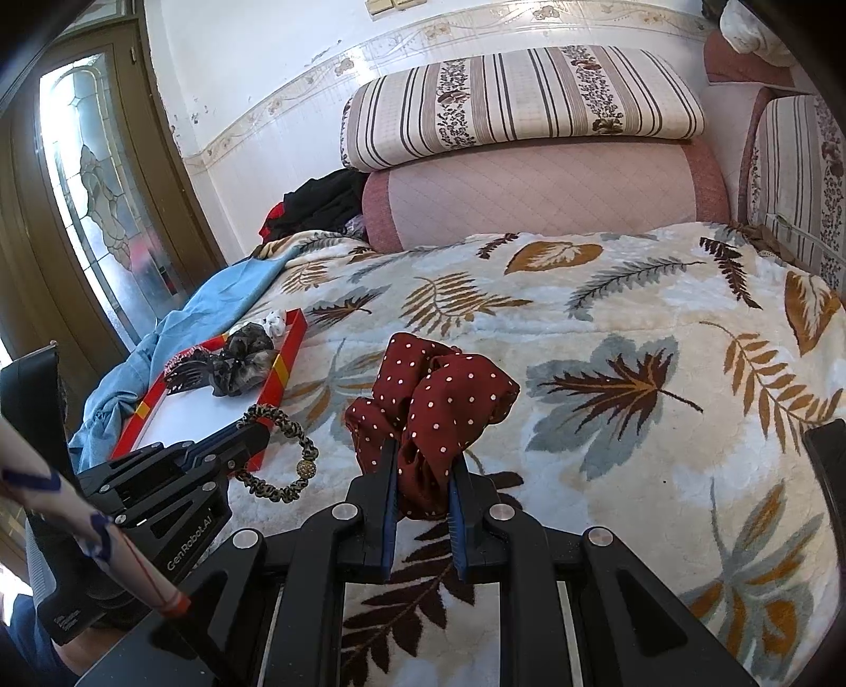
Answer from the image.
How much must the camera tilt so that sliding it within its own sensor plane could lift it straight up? 33 deg.
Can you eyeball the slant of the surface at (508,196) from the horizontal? 77 deg.
